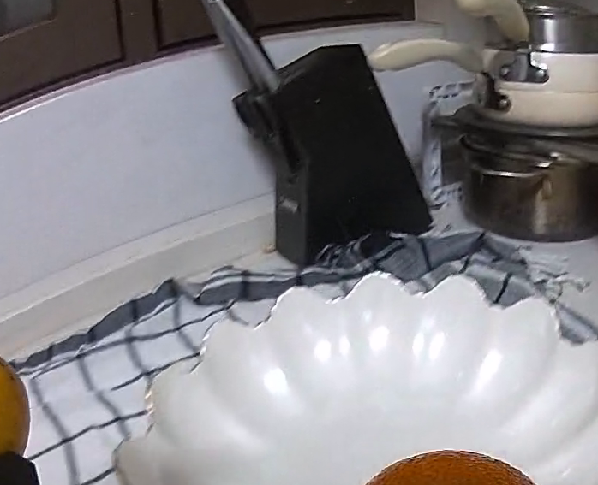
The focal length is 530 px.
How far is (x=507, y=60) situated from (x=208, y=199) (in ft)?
1.214

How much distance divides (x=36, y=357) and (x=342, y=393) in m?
0.356

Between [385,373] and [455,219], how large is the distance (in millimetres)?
340

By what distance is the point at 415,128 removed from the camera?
2.099 feet

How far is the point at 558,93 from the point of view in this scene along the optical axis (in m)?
0.504

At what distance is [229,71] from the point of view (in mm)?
586

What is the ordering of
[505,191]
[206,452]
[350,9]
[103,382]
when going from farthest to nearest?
[350,9], [505,191], [103,382], [206,452]

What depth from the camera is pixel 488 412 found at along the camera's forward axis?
31.2 cm

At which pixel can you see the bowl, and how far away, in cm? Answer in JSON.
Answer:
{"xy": [353, 369], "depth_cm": 36.6}

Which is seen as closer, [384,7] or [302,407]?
[302,407]

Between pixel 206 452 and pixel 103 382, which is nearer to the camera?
pixel 206 452

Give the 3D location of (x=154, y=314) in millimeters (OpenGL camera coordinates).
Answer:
(-155, -68, -545)

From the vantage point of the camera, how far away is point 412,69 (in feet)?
2.007

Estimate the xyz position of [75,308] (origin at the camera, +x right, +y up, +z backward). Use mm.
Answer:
(-259, -60, -569)

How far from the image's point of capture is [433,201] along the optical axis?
672 millimetres

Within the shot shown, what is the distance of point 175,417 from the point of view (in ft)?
1.019

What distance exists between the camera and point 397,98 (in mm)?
618

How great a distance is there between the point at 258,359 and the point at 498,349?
0.166 meters

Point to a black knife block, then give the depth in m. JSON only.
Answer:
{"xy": [347, 154], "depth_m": 0.543}
